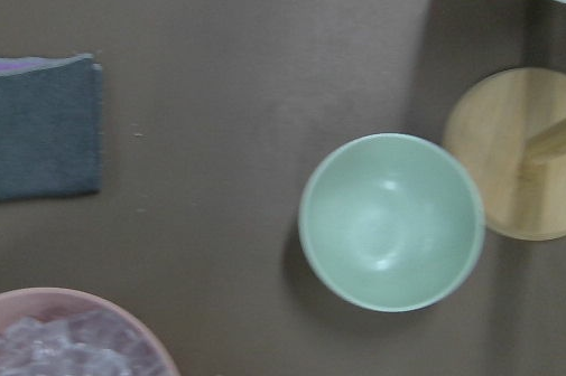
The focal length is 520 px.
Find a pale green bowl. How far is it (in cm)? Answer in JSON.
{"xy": [391, 219], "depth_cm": 43.3}
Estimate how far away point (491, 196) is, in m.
0.436
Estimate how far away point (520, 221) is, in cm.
43.1
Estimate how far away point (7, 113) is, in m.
0.457
